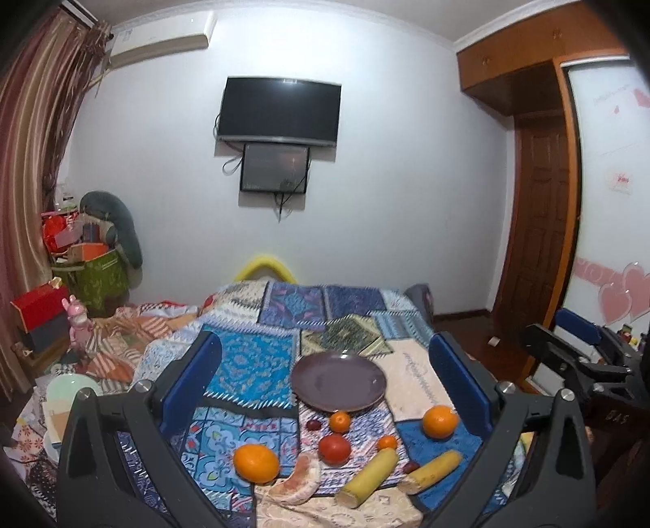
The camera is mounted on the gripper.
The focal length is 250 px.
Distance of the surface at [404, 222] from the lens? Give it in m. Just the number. 1.700
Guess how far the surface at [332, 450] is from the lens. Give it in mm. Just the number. 279
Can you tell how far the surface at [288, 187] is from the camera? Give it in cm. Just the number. 140.6
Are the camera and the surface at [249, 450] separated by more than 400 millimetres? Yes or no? No.
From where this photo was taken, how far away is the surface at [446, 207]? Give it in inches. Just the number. 68.6
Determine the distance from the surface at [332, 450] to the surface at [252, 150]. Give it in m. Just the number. 1.445
